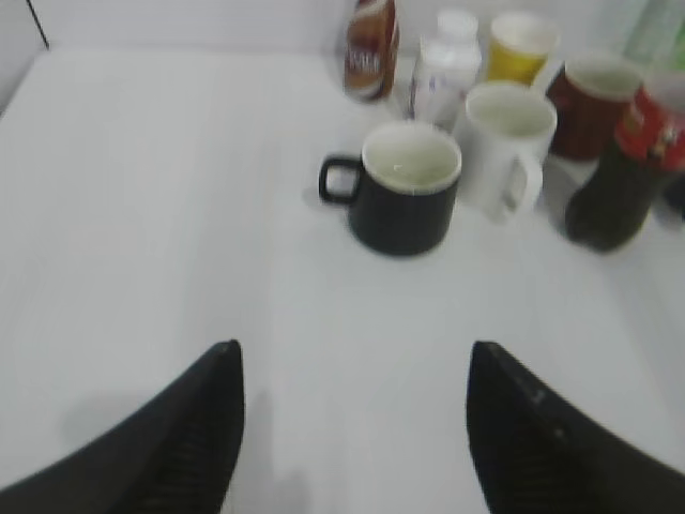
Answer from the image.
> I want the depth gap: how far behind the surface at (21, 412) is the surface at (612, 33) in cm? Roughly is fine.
~31 cm
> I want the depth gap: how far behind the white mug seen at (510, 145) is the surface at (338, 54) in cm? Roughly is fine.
~21 cm
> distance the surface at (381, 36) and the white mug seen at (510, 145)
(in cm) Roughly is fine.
~19 cm
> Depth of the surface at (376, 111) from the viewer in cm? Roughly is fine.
~58 cm
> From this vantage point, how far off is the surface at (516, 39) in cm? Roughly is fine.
~56 cm
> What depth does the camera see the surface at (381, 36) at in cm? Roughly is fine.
~53 cm
